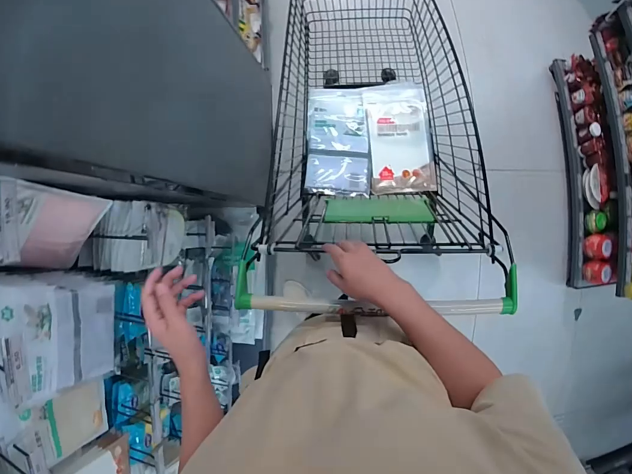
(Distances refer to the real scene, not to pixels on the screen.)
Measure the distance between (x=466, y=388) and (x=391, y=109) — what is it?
0.868m

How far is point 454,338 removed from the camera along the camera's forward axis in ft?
1.546

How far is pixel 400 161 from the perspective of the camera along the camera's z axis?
108.2 centimetres

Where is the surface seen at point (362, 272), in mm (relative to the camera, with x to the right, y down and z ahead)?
(70, 53, 551)

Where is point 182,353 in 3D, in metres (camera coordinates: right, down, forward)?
(-0.176, 0.165, 0.466)

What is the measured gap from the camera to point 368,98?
3.551 feet

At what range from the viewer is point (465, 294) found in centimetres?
158.8

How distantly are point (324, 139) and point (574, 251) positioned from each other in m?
1.283

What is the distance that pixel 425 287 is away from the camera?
1.666 meters

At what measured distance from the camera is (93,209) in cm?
62.1

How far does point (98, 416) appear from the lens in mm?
625

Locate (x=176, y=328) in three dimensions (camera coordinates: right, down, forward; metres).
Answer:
(-0.186, 0.130, 0.471)

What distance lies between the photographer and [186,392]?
0.463 metres

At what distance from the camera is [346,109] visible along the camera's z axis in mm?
1092
